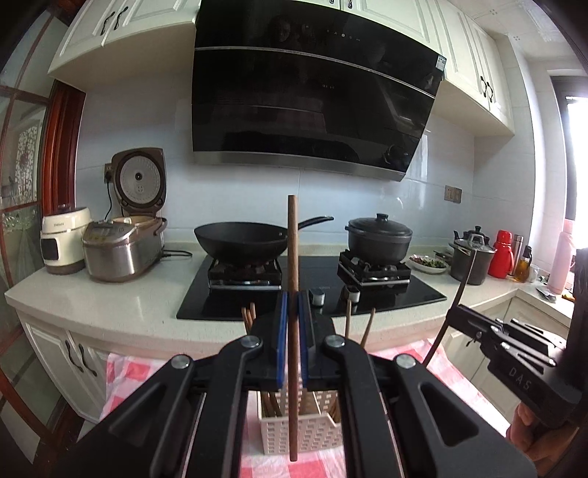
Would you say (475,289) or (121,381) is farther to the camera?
(475,289)

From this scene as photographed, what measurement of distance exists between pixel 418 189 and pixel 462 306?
1.130 metres

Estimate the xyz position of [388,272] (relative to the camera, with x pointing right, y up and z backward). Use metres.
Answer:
(0.323, -0.102, -0.715)

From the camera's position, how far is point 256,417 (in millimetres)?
323

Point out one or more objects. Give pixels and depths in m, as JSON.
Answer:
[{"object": "brown wooden chopstick", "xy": [293, 257], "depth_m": 0.132}, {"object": "red-and-white checked tablecloth", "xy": [129, 371], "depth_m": 0.349}, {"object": "white perforated utensil basket", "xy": [316, 434], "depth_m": 0.232}]

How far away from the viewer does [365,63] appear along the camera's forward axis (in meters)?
0.566

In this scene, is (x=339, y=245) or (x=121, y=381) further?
(x=339, y=245)

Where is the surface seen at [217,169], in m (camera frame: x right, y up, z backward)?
(-0.315, 0.302, -0.880)

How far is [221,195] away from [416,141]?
876 mm

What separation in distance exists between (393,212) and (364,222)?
45.9 centimetres

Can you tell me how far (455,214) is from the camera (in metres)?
1.184

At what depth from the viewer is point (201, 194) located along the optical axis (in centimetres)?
89.4

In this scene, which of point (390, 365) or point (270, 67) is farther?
point (270, 67)

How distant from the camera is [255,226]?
0.804 meters

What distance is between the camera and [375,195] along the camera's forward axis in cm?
104.7

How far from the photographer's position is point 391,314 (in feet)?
1.766

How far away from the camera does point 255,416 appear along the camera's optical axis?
32.7 cm

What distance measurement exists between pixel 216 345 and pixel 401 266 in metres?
0.647
